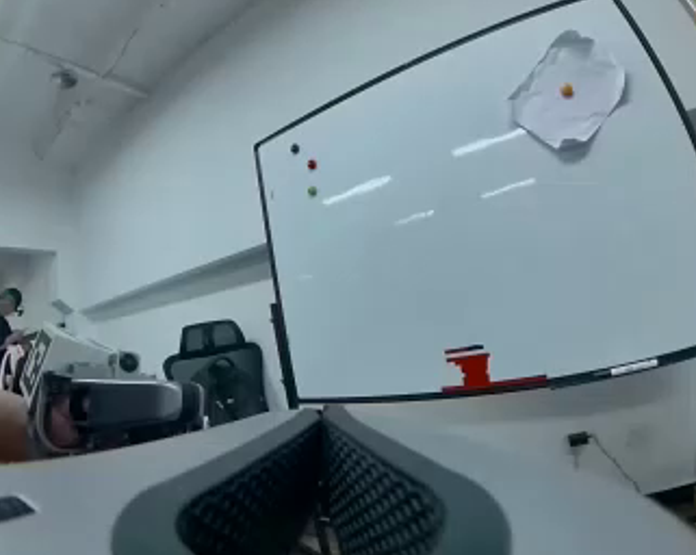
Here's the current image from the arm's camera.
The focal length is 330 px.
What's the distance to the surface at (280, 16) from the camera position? The surface at (280, 16) sits about 157.0 cm away.
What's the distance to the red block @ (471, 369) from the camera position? The red block @ (471, 369) sits about 78.4 cm away.
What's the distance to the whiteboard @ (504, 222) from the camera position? The whiteboard @ (504, 222) sits about 74.0 cm away.
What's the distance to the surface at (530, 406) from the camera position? The surface at (530, 406) sits about 118.6 cm away.
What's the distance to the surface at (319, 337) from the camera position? The surface at (319, 337) sits about 99.3 cm away.
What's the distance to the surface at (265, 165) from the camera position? The surface at (265, 165) sits about 109.1 cm away.
